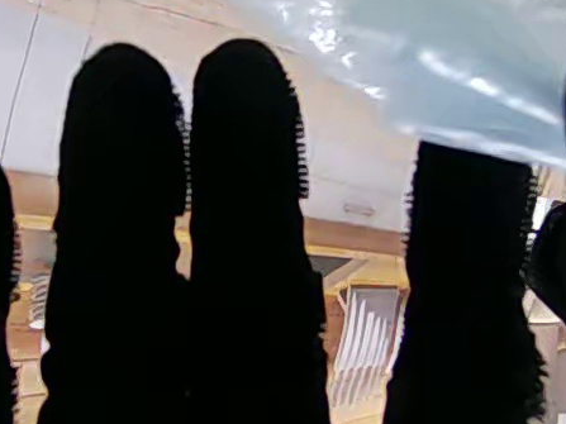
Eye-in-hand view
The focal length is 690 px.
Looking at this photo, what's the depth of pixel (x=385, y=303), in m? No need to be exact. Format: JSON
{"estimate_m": 1.02}
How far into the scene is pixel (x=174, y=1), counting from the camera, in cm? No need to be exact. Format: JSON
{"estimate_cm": 34}
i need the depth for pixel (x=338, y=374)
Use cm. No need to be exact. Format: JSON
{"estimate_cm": 92}
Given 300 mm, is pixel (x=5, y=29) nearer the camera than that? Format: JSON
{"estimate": false}
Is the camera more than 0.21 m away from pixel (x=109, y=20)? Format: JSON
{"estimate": true}
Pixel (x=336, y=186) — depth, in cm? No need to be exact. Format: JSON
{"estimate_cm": 90}
